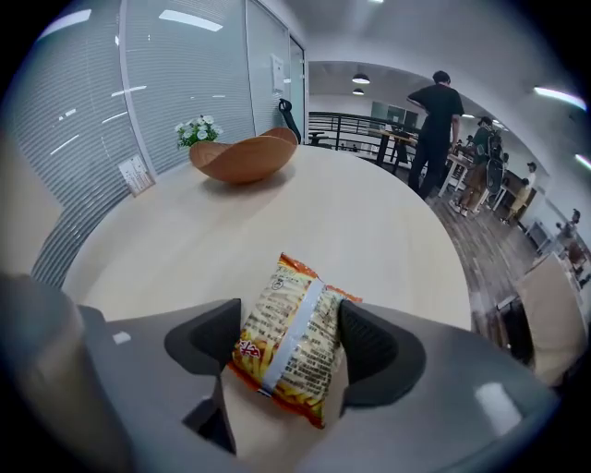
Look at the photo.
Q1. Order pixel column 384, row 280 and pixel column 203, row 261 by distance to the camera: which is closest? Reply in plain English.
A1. The nearer to the camera, of pixel column 384, row 280 and pixel column 203, row 261, is pixel column 384, row 280.

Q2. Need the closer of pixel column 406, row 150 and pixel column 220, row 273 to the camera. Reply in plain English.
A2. Comparing pixel column 406, row 150 with pixel column 220, row 273, the nearer to the camera is pixel column 220, row 273.

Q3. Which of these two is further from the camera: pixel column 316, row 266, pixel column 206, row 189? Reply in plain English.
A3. Between pixel column 316, row 266 and pixel column 206, row 189, the greater distance from the camera belongs to pixel column 206, row 189.

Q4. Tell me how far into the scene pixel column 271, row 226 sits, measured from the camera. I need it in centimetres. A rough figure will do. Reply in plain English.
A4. The camera is separated from pixel column 271, row 226 by 18 centimetres.

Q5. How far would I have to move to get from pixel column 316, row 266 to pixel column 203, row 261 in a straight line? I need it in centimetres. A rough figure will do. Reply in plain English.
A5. Measured point to point, pixel column 316, row 266 and pixel column 203, row 261 are 13 centimetres apart.

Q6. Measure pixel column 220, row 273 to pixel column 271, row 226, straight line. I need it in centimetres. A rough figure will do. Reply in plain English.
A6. The Euclidean distance from pixel column 220, row 273 to pixel column 271, row 226 measures 8 centimetres.

